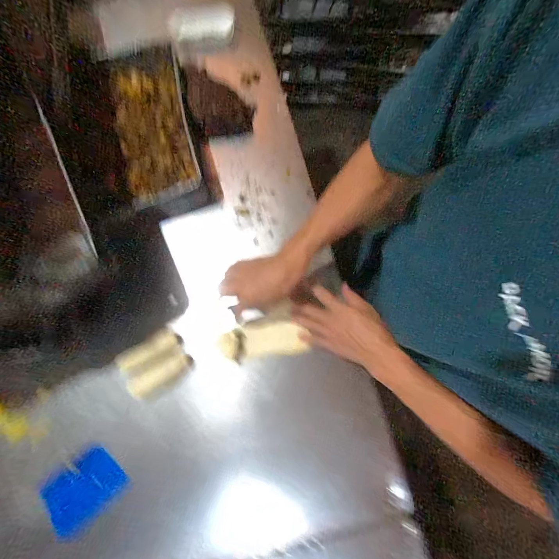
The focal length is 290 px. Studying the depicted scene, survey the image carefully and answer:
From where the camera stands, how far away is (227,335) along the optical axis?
1.656 ft

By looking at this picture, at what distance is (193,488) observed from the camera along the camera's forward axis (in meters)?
0.476

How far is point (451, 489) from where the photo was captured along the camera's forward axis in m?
0.442

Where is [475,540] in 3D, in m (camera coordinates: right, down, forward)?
(0.283, 0.377, 0.417)

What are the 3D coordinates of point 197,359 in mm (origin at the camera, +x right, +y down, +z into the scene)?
(-145, 141, 511)

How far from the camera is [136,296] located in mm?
519

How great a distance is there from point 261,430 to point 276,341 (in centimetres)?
15.4

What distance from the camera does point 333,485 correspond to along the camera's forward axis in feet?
1.558

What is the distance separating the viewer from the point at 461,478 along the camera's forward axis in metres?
0.441

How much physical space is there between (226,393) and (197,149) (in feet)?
1.501

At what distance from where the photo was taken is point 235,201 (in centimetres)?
57.4

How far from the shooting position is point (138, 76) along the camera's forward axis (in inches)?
23.61

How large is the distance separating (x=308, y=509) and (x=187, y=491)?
20.0 cm

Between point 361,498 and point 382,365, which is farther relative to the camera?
point 361,498

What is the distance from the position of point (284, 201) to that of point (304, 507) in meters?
0.538

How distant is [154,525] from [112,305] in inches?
14.23

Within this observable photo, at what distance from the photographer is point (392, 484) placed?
1.517 feet

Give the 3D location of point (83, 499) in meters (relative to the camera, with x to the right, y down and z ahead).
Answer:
(-0.316, 0.355, 0.465)

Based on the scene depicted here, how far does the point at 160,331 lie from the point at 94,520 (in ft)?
1.017

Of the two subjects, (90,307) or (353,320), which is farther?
(90,307)

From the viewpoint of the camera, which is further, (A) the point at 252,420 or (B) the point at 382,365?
(A) the point at 252,420
